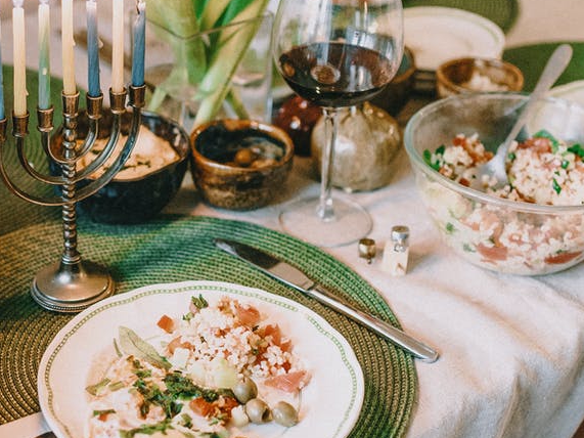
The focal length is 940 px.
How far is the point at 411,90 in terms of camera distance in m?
1.52

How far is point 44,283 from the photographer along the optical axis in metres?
1.09

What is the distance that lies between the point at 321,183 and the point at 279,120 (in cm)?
15

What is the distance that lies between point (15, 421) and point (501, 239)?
1.95 ft

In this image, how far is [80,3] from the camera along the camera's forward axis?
1.52m

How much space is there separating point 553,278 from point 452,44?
2.14 ft

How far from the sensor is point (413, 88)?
1.55m

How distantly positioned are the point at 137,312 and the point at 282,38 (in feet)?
1.26

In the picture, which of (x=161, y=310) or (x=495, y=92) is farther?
(x=495, y=92)

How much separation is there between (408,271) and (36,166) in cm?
55

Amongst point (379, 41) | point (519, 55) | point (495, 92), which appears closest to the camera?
point (379, 41)

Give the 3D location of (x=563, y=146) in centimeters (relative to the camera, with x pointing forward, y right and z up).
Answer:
(130, 36, 10)

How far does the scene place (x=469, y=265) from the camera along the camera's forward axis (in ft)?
3.98

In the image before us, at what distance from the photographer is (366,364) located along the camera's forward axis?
1.02m

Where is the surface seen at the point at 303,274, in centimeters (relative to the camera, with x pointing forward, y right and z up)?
(114, 1, -7)

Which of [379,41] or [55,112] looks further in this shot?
[55,112]

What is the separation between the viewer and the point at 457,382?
3.36ft

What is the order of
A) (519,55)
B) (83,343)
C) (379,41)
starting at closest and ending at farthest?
(83,343), (379,41), (519,55)

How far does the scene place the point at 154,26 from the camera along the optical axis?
1.30 m

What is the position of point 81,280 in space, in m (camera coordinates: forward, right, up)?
(1.09, -0.25, -0.07)

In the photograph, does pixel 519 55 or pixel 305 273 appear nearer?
pixel 305 273

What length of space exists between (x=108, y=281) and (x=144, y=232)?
128 mm

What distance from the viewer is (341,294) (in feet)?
3.72
